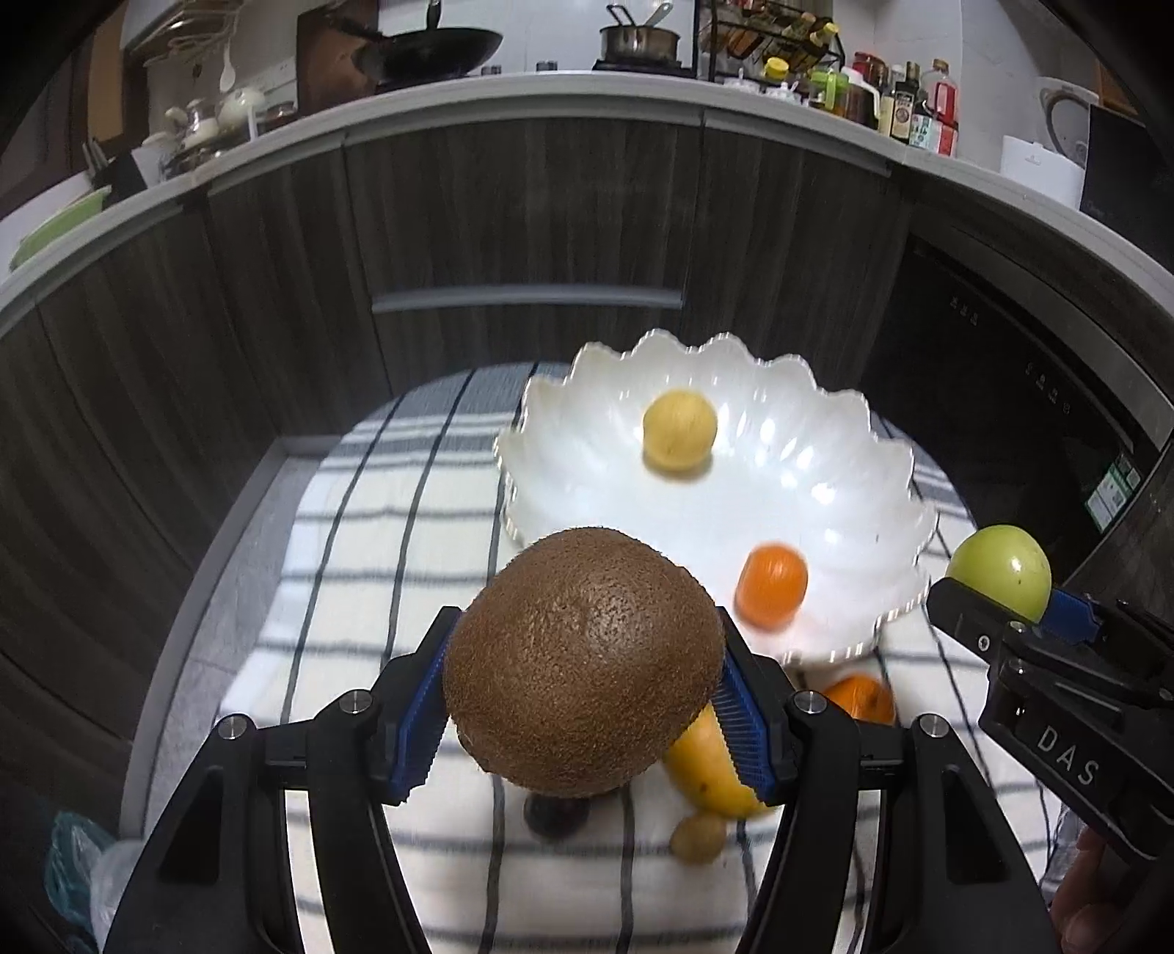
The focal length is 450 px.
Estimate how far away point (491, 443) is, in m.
0.362
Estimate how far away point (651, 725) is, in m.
0.075
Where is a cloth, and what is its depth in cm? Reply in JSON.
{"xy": [367, 588], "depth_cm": 26.4}
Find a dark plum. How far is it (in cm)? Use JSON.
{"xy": [558, 812], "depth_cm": 16.4}
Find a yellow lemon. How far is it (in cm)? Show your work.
Position in the image: (679, 439)
Edge pixels: (643, 433), (716, 433)
Span in pixels = 716 − 643 = 73 px
True span ≈ 5.1 cm
Depth = focal length × true span ÷ span in pixels = 450 × 5.1 ÷ 73 = 31.4 cm
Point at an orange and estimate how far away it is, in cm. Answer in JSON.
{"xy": [771, 593], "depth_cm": 22.1}
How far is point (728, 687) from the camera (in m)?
0.089
